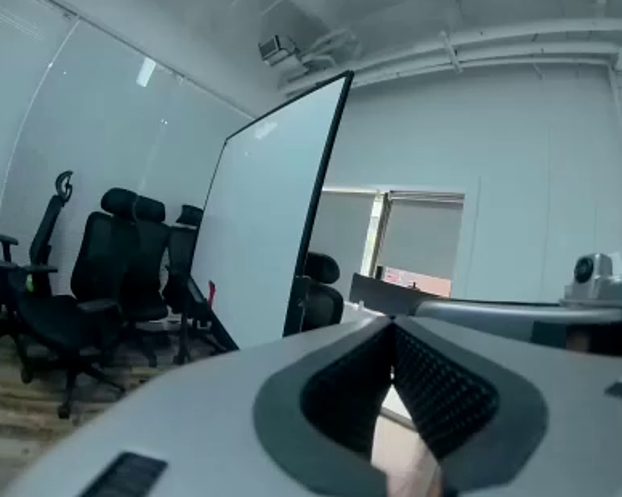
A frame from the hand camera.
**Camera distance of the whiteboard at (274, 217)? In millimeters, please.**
Close to 723mm.

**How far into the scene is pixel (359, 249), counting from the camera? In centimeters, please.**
Around 222.4cm.

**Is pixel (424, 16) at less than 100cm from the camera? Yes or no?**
No

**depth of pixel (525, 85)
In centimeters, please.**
That's 104.1cm.

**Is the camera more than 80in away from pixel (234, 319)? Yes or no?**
No

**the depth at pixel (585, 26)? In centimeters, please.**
Around 41.2cm.

